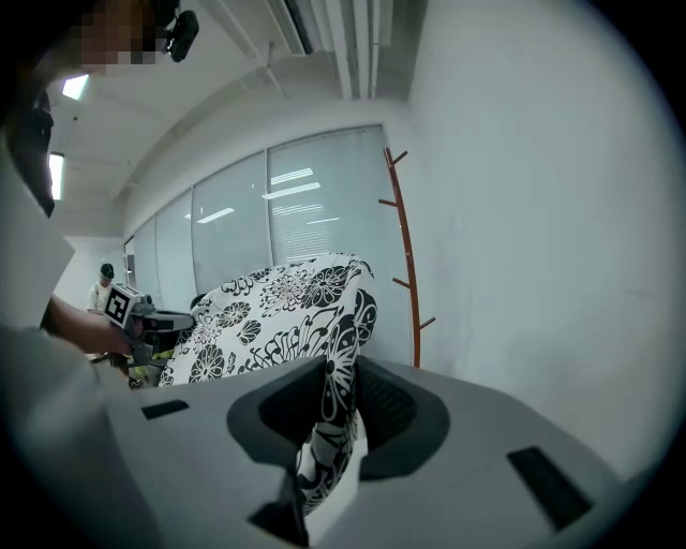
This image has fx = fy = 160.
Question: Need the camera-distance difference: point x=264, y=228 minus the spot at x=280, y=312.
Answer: 4.2 ft.

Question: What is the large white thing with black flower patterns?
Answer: It is a piece of patterned fabric.

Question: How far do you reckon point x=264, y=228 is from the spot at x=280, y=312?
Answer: 5.1 ft.

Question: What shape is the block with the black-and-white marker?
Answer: It is shaped like a cube.

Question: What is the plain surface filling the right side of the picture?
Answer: Wall

